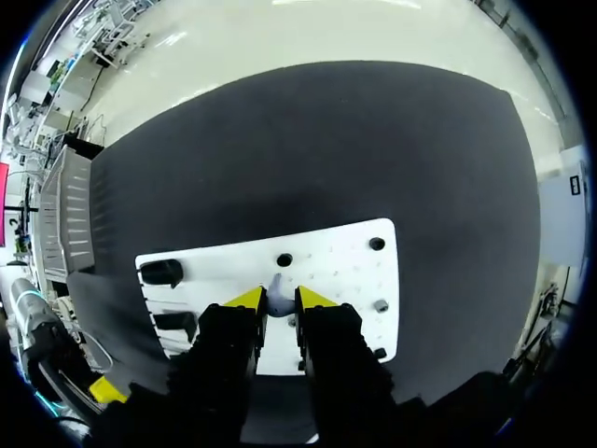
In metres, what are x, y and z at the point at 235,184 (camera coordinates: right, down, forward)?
(-0.050, -0.032, 0.184)

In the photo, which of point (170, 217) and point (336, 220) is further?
point (170, 217)

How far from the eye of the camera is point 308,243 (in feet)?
0.550

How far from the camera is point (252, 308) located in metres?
0.087

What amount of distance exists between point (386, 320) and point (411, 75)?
28.1cm

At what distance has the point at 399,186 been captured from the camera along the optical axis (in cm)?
16.2

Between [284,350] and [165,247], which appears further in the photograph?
[165,247]

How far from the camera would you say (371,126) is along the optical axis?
166 mm

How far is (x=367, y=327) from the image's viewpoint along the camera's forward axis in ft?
0.520

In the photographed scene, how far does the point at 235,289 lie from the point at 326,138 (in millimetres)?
168

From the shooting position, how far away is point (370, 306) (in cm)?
15.9

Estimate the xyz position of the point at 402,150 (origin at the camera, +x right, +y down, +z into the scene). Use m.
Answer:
(0.112, -0.066, 0.162)

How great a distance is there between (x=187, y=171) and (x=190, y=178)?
0.011 m

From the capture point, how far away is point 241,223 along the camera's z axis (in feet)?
0.597

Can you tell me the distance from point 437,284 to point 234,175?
0.238 m

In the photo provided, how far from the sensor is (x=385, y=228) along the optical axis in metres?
0.157

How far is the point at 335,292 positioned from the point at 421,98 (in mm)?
233

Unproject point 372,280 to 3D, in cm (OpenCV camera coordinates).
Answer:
(7.6, 5.6, 15.9)

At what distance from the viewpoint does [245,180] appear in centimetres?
18.2

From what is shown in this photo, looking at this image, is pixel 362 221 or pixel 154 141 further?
pixel 154 141

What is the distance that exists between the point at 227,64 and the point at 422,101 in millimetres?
244
